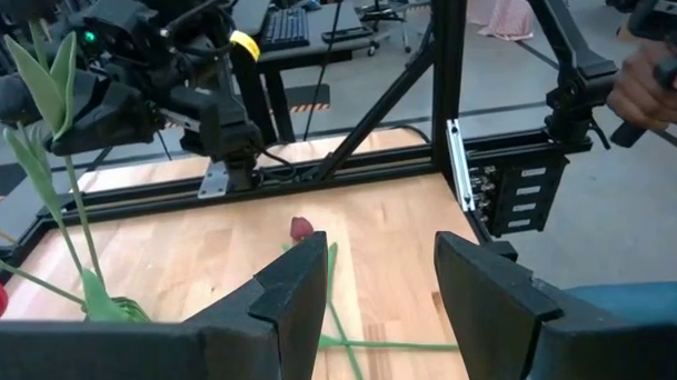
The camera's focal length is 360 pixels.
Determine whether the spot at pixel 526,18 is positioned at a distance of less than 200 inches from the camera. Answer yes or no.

yes

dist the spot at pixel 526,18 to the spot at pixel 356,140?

151.2 inches

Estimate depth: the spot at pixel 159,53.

13.5 inches

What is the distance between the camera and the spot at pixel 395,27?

161.4 inches

